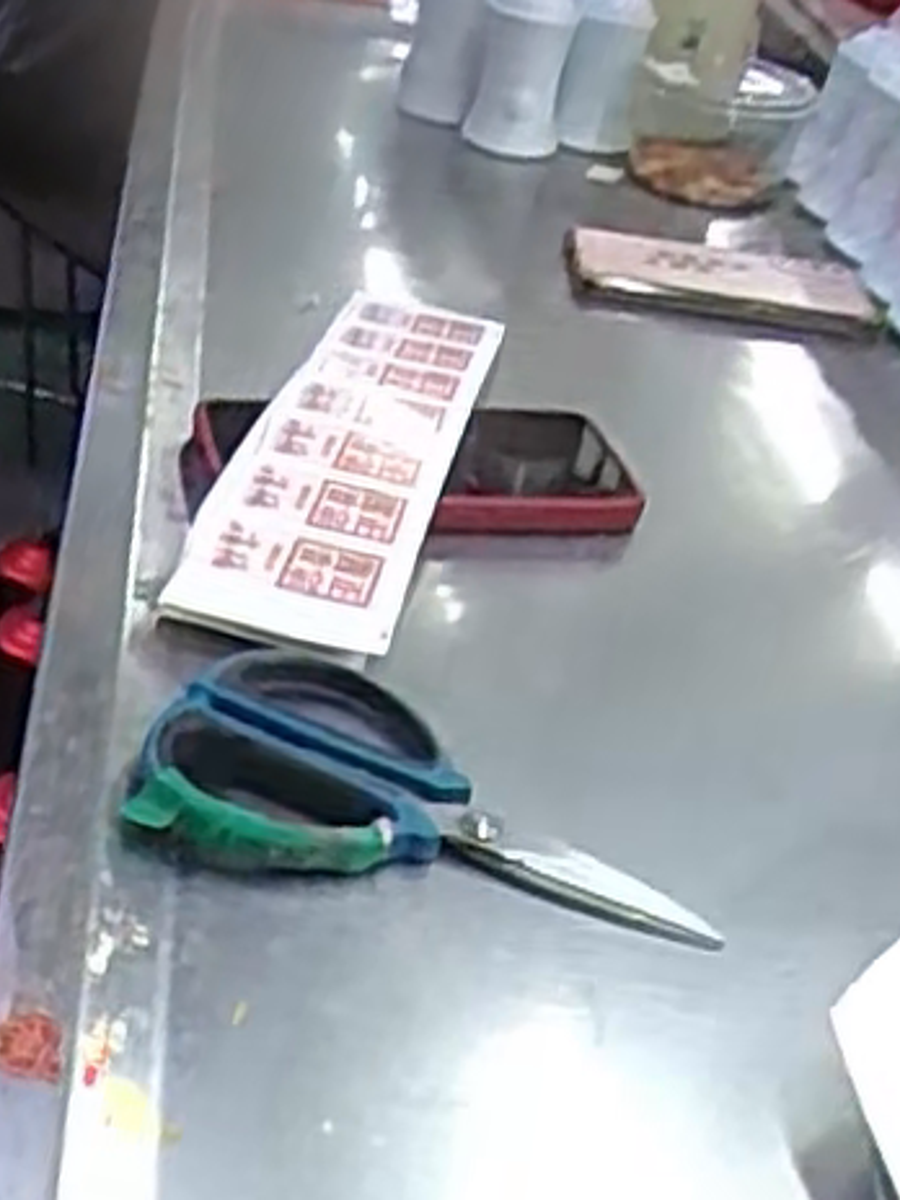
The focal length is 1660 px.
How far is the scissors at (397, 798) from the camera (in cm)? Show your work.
Edges: (125, 824), (699, 916)
Physical span across the view ≈ 16.7 cm
Span in pixels = √((699 - 125)² + (916 - 824)²) = 581 px
Depth = focal length × physical span / span in pixels = 1660 × 16.7 / 581 = 47.7 cm
